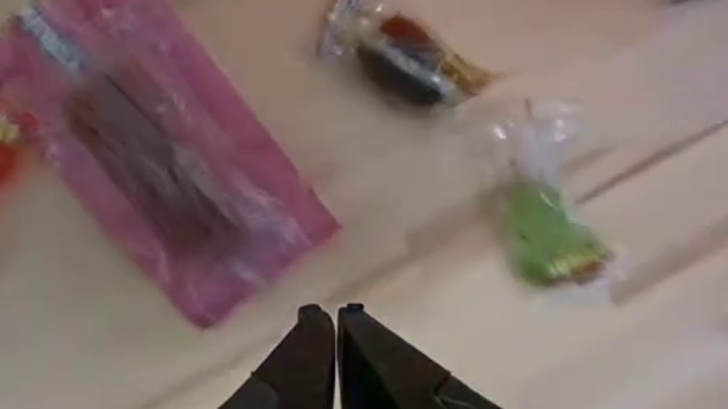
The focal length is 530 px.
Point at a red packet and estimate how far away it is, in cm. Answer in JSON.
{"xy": [153, 140], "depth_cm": 16.7}
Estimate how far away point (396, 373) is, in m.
0.075
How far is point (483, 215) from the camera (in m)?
0.185
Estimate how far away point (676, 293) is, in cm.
20.0
